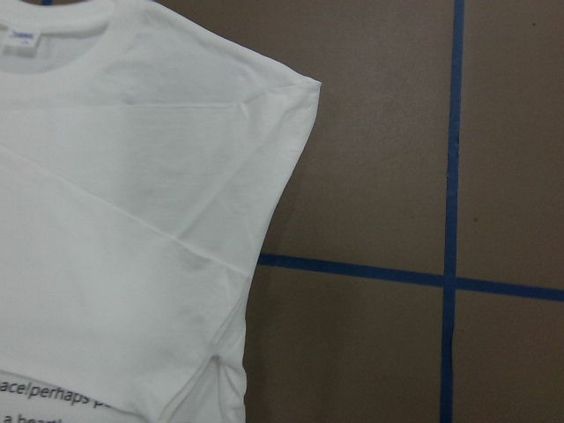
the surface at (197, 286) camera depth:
32.9 cm.
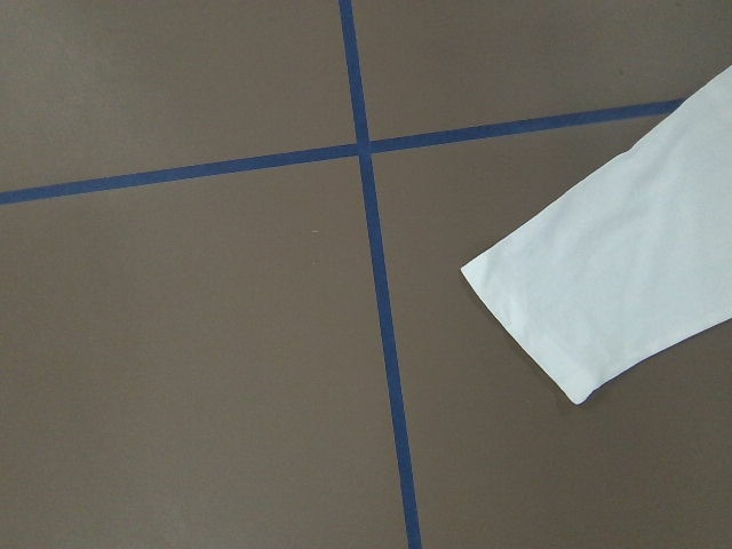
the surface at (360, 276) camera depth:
40.9 cm.
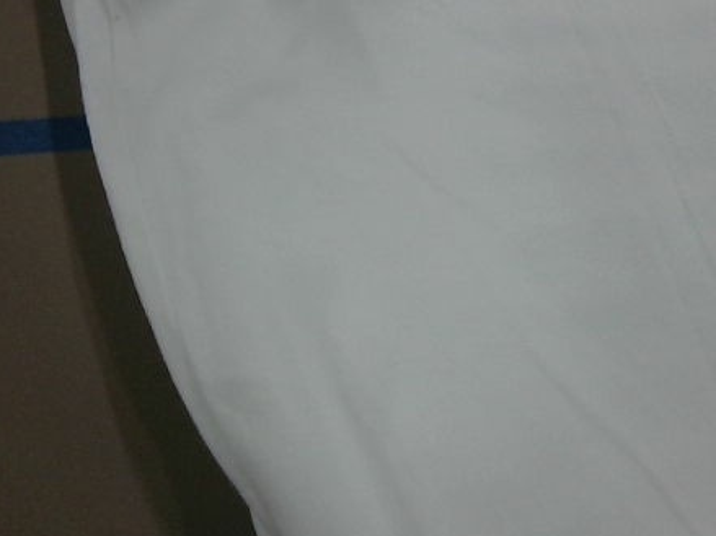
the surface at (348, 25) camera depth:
22.6 cm.
